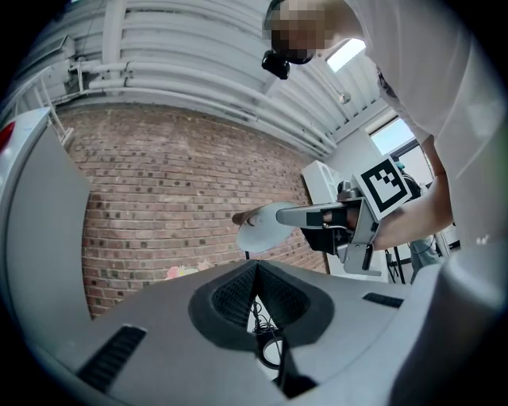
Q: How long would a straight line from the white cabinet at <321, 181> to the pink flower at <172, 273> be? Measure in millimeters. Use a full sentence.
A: The 3D distance between the white cabinet at <321, 181> and the pink flower at <172, 273> comes to 1616mm.
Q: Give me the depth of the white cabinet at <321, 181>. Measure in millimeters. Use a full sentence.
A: The image puts the white cabinet at <321, 181> at a depth of 1392mm.
